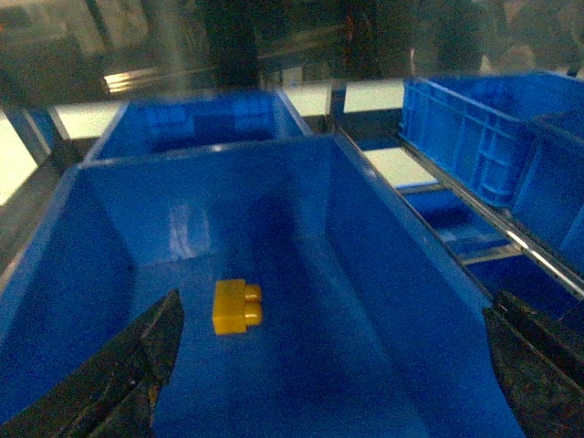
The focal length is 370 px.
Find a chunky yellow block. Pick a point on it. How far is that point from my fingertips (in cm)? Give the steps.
Where the fingertips would meet: at (329, 310), depth ≈ 10.0 cm
Chunky yellow block: at (236, 306), depth ≈ 46.6 cm
Forward = object depth − fingertip depth = 46.6 − 10.0 = 36.6 cm
Right of the fingertips ≈ -8.6 cm
Down from the fingertips ≈ 7.8 cm
Total distance = √(forward² + right² + down²) = √(36.6² + (-8.6)² + 7.8²) = 38.4 cm
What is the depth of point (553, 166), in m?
0.552
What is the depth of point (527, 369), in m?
0.085
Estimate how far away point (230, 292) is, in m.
0.486
